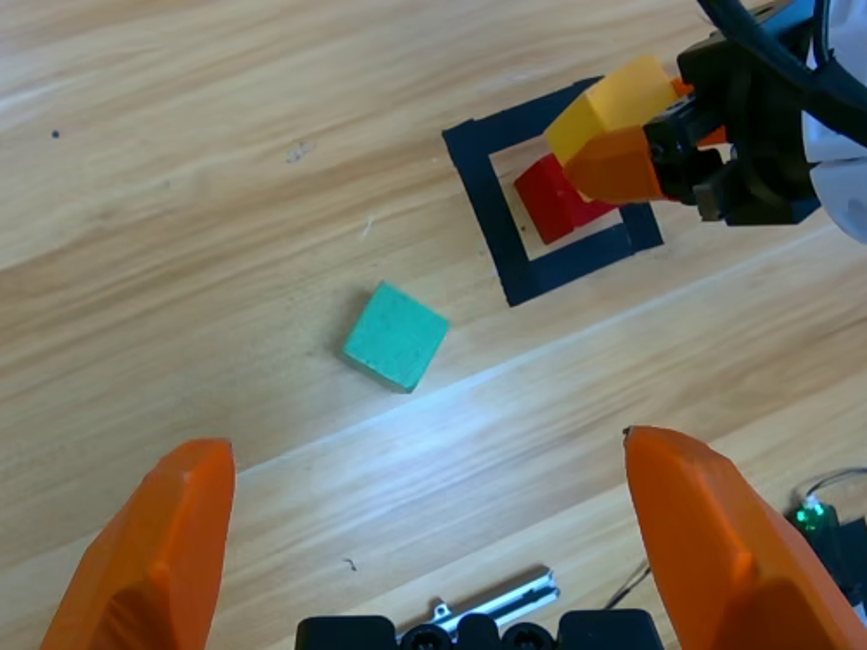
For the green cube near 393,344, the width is 40mm.
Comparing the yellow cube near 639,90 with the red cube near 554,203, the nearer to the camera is the yellow cube.
